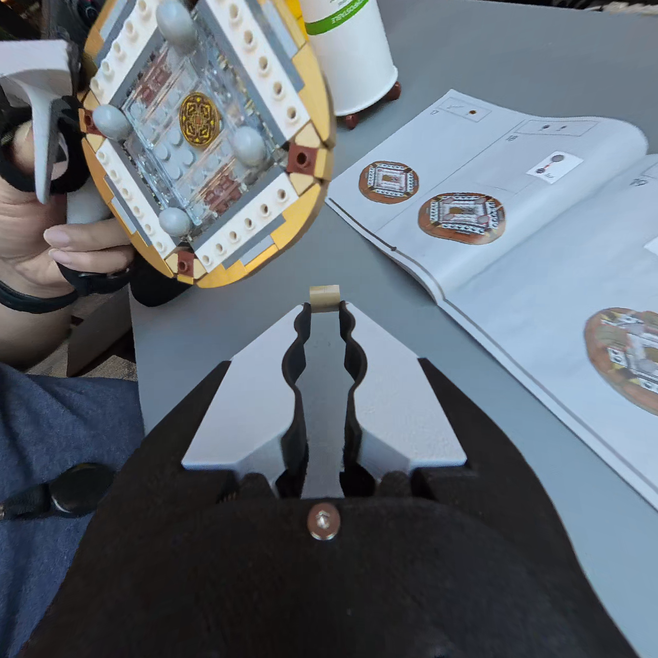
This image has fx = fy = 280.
Estimate the distance between the camera and the small tan brick at x=324, y=297. approximately 0.145 metres
I'd like the distance from the camera to the open instruction booklet at x=498, y=249. approximately 0.192 metres
pixel x=293, y=65 further from lens than the grey table at x=220, y=338 nope
